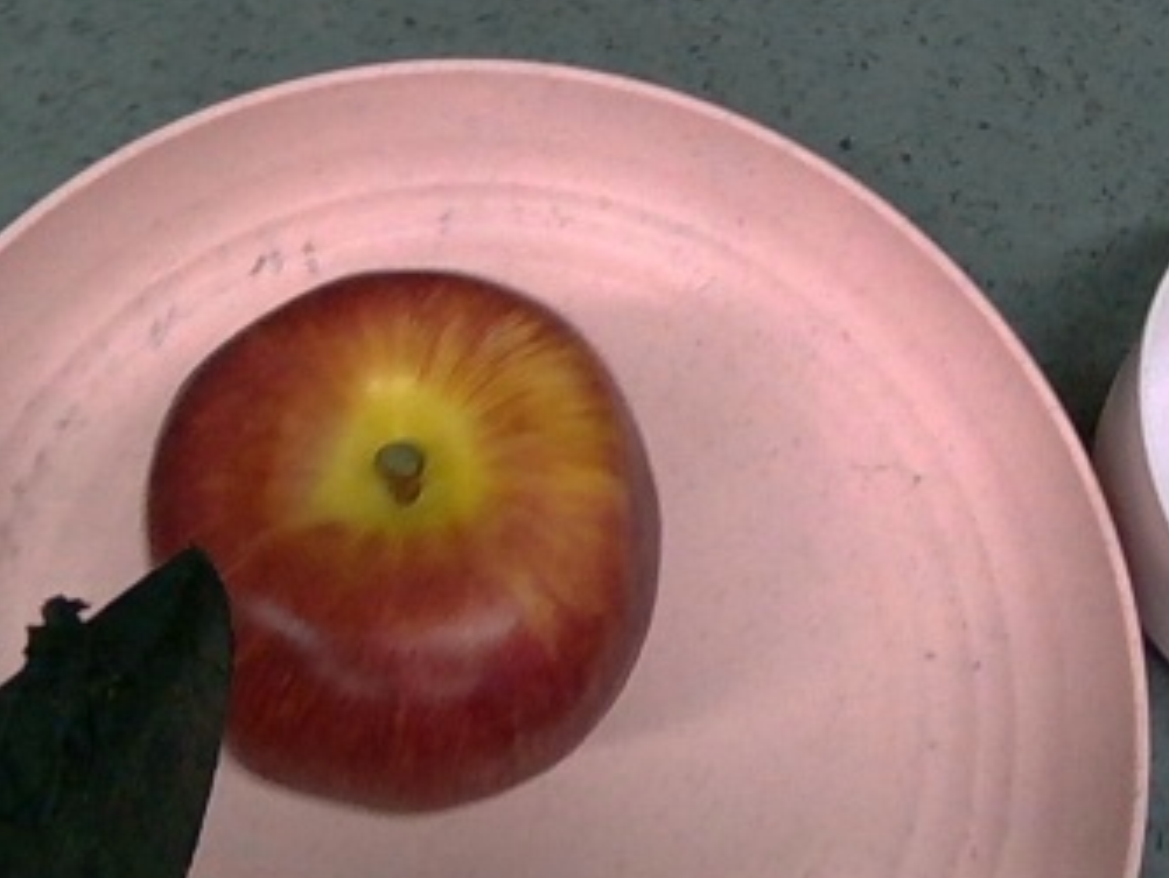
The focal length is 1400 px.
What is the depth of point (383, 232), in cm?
27.8
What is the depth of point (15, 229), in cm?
24.4
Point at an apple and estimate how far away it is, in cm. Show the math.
Location: (407, 473)
Opposite edges: (316, 287), (510, 785)
Span in the image = sqrt((510 - 316)^2 + (785 - 287)^2) = 534 px
Actual span ≈ 7.6 cm
Distance = focal length * actual span / span in the image = 1400 * 7.6 / 534 = 19.9 cm
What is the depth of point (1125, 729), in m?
0.245
